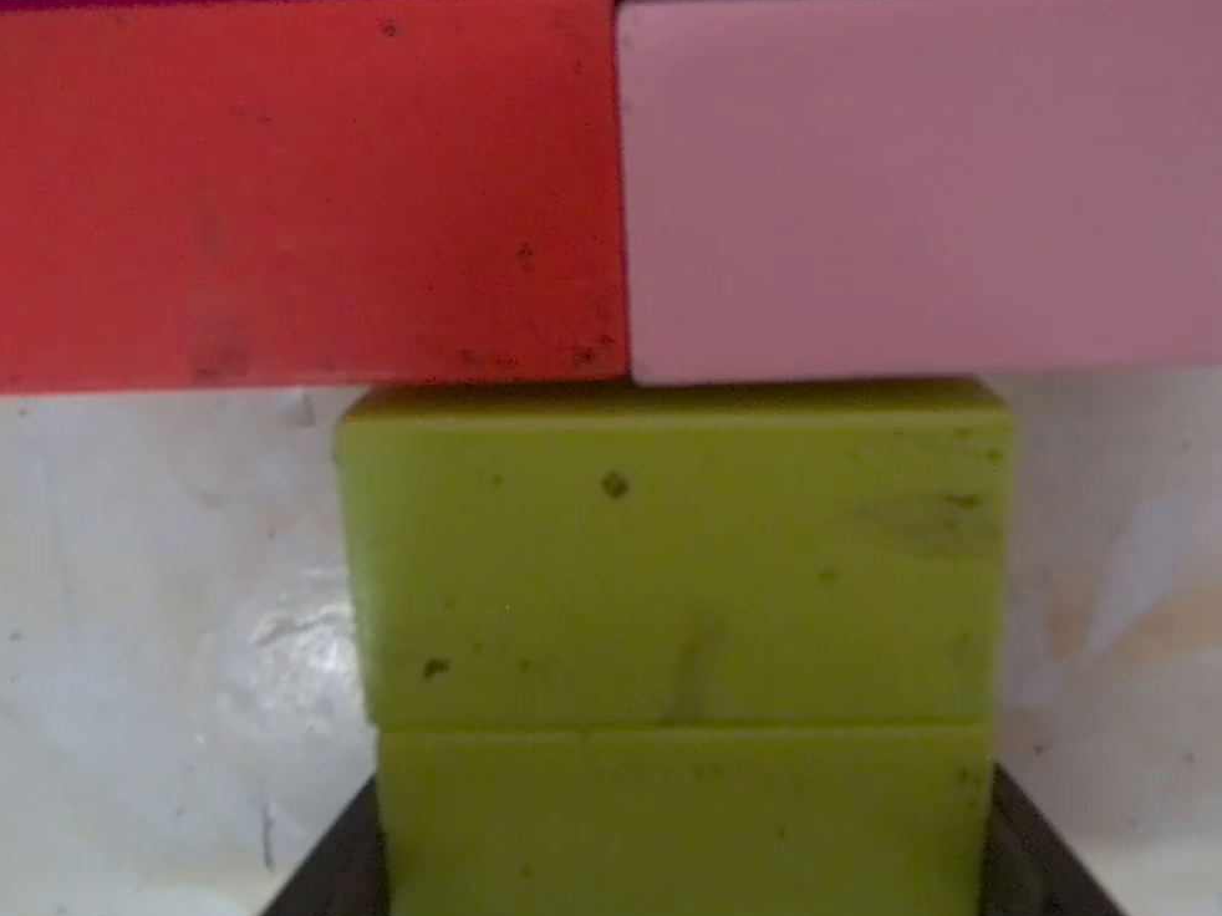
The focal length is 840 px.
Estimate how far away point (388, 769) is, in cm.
8.2
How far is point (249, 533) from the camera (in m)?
0.092
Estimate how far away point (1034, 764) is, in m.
0.099
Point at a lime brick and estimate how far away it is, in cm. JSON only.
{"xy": [617, 554], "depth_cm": 7.7}
